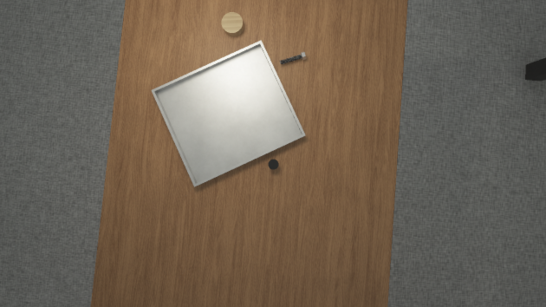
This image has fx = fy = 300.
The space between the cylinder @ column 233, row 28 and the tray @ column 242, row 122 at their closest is 4.4 cm.
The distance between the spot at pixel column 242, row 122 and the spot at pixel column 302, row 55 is 23.3 cm.
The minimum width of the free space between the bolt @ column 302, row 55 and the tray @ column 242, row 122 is 2.1 cm.
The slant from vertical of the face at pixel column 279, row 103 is 90°.
